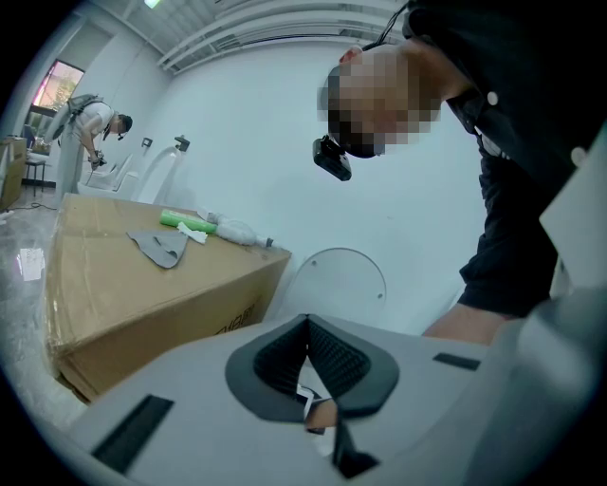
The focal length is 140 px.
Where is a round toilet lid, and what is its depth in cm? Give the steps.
Position in the image: (338, 284)
Endpoints: (289, 282), (385, 287)
Size in pixels = sqrt((385 - 289)**2 + (287 - 282)**2) = 96 px
Physical size ~ 34.2 cm
Distance = focal length * physical size / size in pixels = 140 * 34.2 / 96 = 49.9 cm
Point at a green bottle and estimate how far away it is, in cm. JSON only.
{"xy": [185, 222], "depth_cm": 42.3}
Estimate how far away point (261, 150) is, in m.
0.774
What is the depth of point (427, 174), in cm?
59.6
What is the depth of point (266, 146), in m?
0.767
